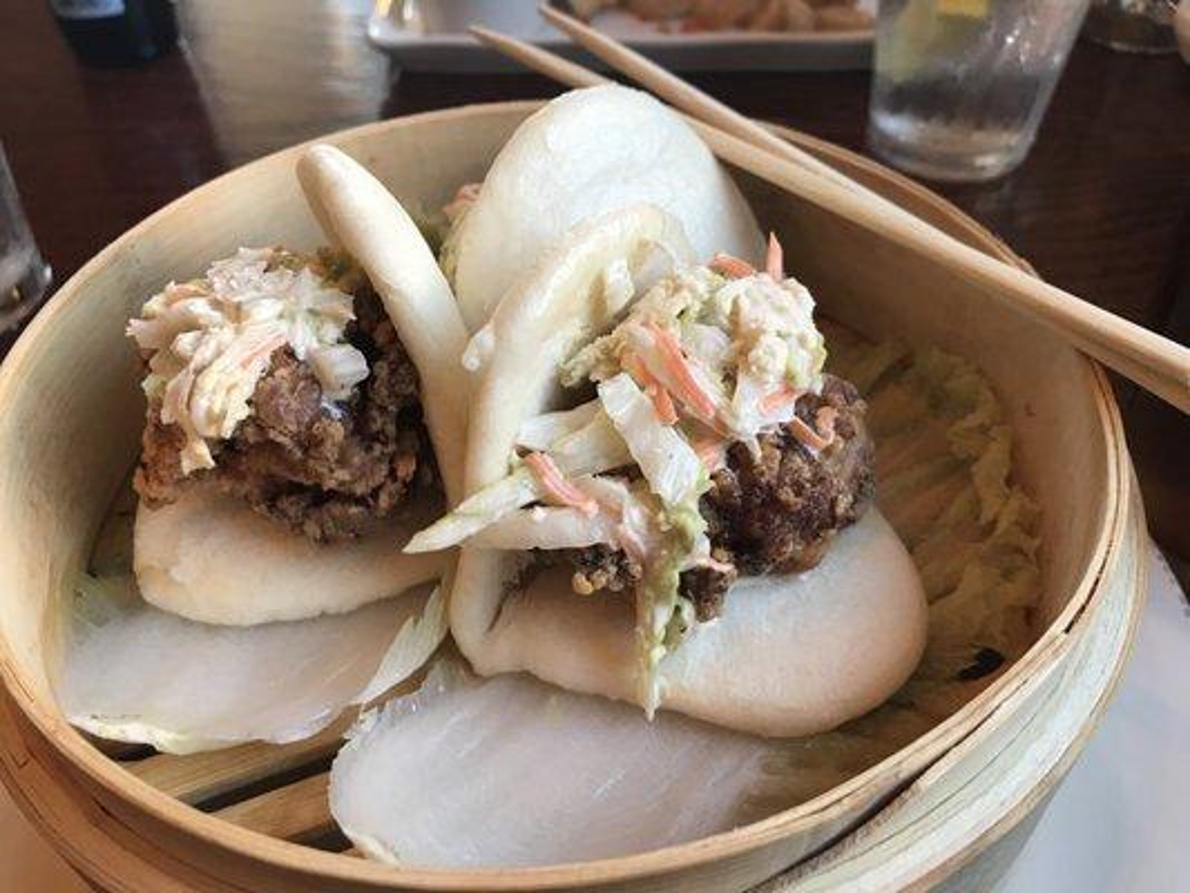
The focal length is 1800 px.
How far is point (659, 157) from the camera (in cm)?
36.2
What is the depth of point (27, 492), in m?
0.336
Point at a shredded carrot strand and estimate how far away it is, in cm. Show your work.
Location: (682, 373)
Opposite edges: (653, 324), (708, 418)
Size in the image = sqrt((708 - 653)**2 + (418 - 324)**2) = 109 px
Physical size ~ 1.8 cm
Distance = focal length * physical size / size in the image = 1800 * 1.8 / 109 = 29.7 cm
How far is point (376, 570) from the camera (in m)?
0.334
